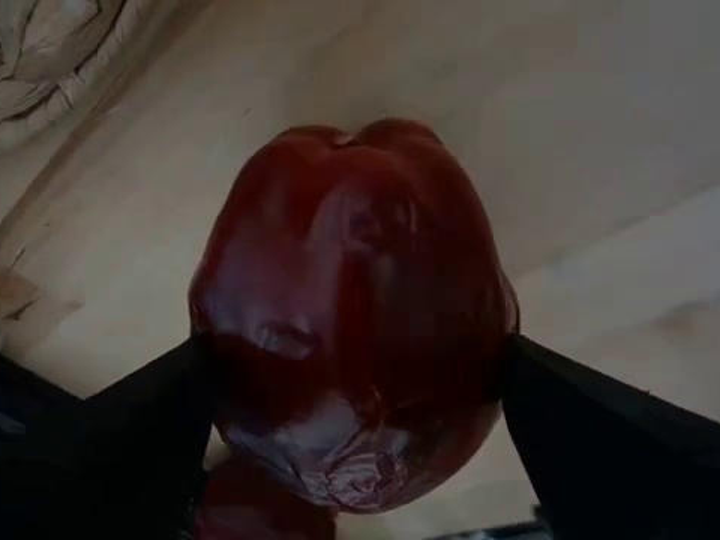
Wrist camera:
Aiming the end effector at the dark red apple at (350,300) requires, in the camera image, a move up.
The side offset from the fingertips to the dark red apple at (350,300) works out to 0.004 m left.
